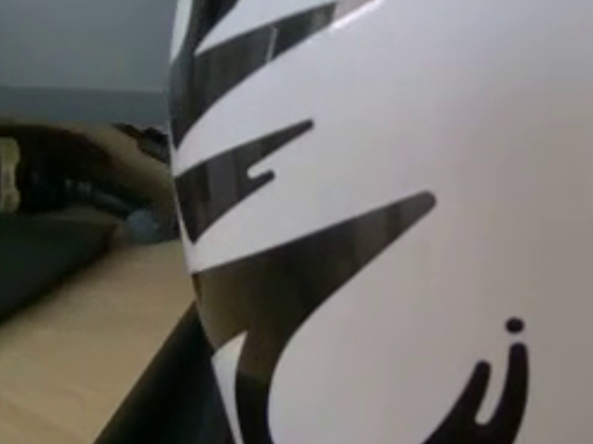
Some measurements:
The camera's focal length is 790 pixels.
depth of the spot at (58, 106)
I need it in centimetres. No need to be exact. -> 40 cm
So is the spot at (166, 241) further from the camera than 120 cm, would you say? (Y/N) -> N
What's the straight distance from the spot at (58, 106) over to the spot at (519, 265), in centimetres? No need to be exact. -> 37 cm
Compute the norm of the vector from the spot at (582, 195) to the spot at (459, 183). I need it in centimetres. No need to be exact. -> 1 cm
